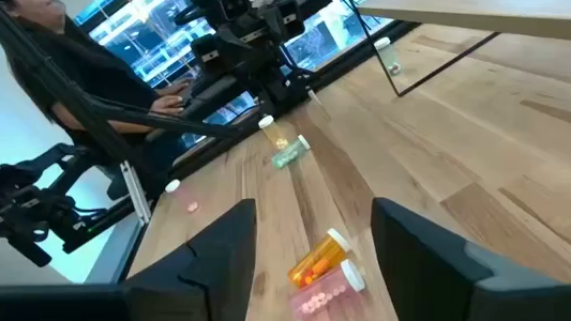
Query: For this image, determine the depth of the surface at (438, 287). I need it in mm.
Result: 70
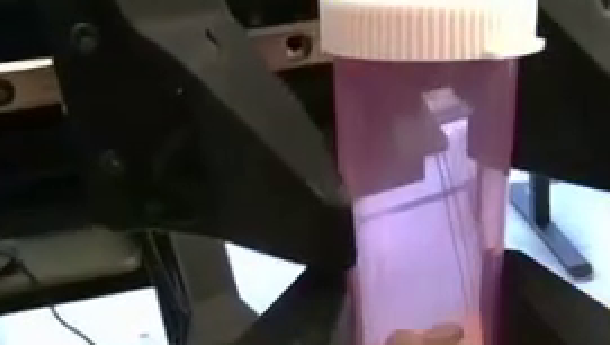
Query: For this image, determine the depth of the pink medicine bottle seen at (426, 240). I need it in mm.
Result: 94
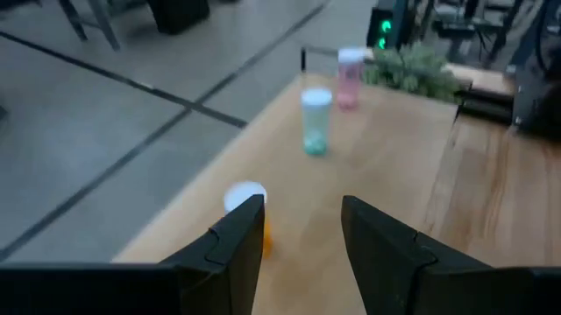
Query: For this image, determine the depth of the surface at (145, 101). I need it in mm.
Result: 2146
